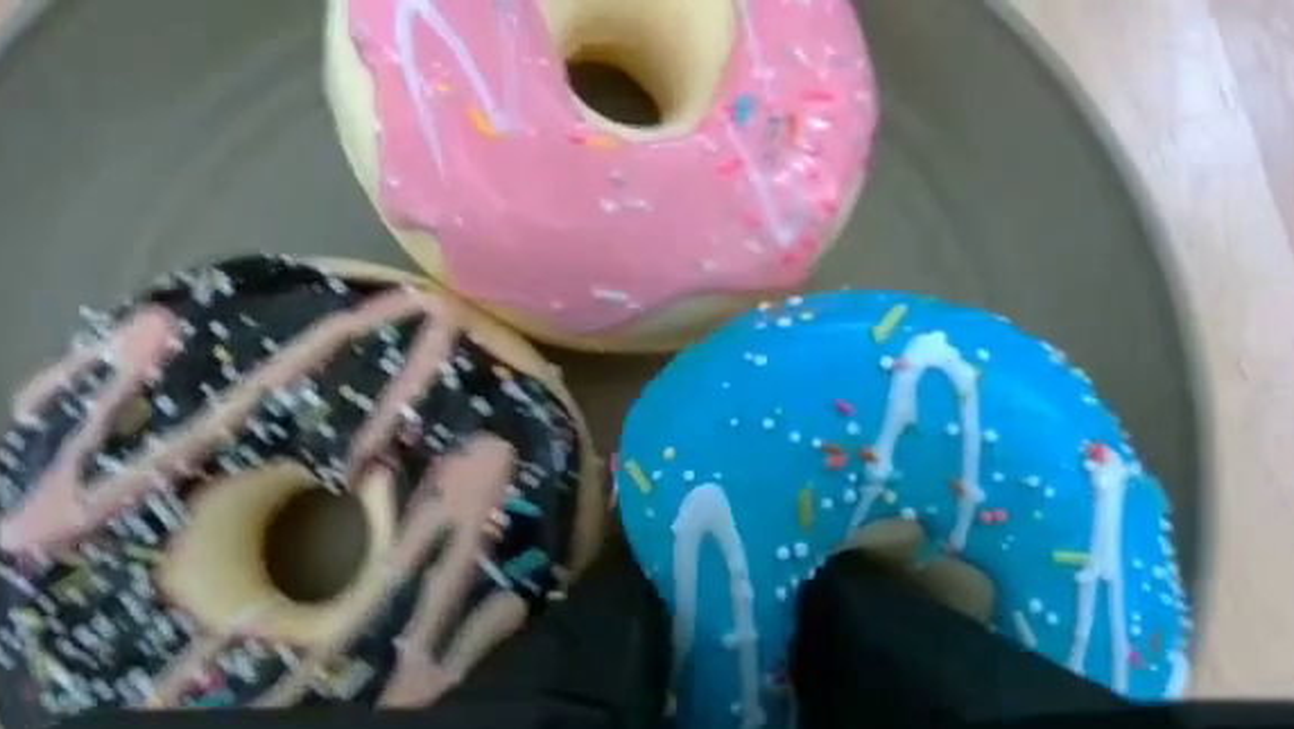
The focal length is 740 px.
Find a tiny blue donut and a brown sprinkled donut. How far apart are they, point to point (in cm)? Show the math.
Tiny blue donut: pixel (869, 406), depth ≈ 7.7 cm
Brown sprinkled donut: pixel (286, 376), depth ≈ 8.6 cm
Gap in the image plane ≈ 6.6 cm
Depth gap = 8.6 - 7.7 = 0.9 cm
Total distance = √(gap in the image plane² + depth gap²) = √(6.6² + 0.9²) = 6.7 cm
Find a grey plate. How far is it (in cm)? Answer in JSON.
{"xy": [130, 159], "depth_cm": 10.8}
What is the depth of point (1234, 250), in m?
0.110
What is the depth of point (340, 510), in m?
0.099
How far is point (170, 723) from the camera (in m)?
0.036
